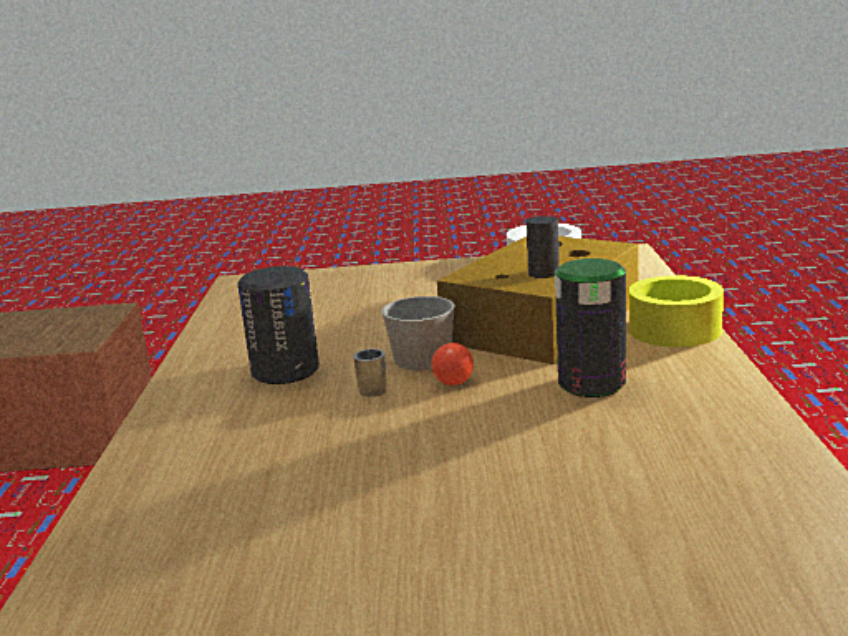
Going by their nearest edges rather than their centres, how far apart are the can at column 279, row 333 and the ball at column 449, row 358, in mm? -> 133 mm.
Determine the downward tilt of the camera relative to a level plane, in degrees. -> 20°.
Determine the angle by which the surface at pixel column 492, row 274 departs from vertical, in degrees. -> 88°.
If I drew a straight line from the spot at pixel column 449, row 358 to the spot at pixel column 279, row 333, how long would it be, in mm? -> 180 mm.
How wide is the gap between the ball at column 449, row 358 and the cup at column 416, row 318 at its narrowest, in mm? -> 24 mm.
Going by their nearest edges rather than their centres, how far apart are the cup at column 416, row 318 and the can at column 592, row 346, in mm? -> 123 mm.
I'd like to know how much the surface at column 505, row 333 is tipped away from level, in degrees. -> 90°.
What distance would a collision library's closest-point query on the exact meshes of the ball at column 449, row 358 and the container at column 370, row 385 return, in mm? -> 46 mm.
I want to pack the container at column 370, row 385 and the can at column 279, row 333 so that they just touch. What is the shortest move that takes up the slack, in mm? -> 66 mm.
